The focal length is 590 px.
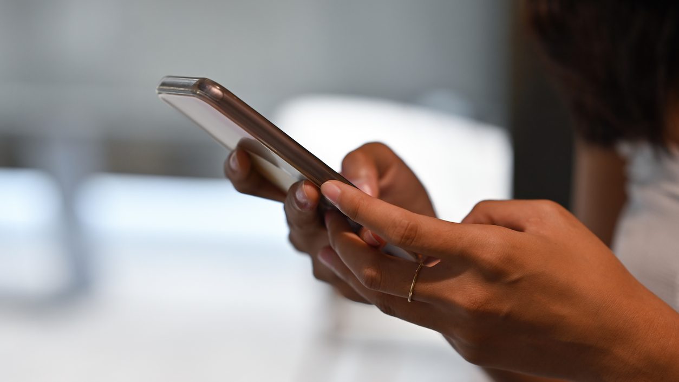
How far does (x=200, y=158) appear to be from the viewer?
2246mm

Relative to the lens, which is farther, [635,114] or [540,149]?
[540,149]

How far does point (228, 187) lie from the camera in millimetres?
2385

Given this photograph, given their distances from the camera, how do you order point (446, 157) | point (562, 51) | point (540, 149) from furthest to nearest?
point (446, 157)
point (540, 149)
point (562, 51)

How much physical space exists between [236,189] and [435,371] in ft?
4.24

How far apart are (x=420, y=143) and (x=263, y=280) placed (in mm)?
907

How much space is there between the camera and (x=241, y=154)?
0.49m

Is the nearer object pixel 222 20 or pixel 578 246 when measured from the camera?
pixel 578 246

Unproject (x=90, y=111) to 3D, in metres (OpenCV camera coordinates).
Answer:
(-0.93, -0.30, 2.21)

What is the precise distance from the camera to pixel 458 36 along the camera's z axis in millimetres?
1803

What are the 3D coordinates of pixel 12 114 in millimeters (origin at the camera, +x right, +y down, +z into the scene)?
(-1270, -298, 2289)

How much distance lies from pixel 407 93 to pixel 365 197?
158cm

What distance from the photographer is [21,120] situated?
228cm

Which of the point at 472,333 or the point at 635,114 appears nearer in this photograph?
the point at 472,333

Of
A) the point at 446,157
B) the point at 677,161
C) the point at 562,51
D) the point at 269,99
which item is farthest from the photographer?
the point at 269,99

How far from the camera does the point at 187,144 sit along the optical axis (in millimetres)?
2229

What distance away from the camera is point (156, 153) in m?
2.25

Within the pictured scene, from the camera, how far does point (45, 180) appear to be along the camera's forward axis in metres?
2.39

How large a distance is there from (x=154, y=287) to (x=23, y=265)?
58 centimetres

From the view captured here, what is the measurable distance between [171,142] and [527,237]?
1995 mm

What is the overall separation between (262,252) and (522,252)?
2083 mm

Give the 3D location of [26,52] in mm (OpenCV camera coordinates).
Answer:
(-1161, -515, 2189)

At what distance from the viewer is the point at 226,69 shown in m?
2.00
